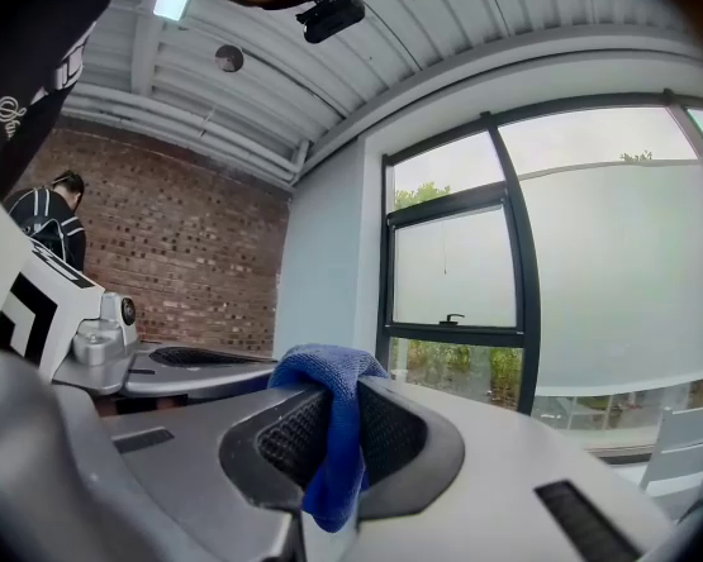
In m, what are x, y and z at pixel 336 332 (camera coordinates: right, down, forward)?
(-0.098, 0.332, 1.209)

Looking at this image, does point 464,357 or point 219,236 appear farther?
point 219,236

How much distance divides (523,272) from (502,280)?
0.397 ft

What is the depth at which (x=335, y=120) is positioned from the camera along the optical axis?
1.48 meters

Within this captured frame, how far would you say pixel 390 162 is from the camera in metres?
1.54

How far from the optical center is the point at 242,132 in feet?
4.67

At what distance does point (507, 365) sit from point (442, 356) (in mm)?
386

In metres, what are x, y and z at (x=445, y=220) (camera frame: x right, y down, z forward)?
(0.608, -0.391, 1.147)

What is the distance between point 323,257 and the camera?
1.45 m

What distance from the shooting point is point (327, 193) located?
159.0 centimetres

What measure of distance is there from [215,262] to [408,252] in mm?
1617

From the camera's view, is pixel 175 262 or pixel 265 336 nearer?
pixel 175 262

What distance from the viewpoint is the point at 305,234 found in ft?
5.61

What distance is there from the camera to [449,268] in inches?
42.87

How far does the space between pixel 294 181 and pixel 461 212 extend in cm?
163.8

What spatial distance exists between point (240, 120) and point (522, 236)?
2.39 metres

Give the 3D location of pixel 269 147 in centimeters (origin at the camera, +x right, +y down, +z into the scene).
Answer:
(-84.0, -138.0, 164.8)

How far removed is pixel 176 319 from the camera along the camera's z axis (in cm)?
122.0

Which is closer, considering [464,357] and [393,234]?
[464,357]

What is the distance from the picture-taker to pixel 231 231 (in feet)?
5.24

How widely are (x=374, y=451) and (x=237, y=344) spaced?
1.92m
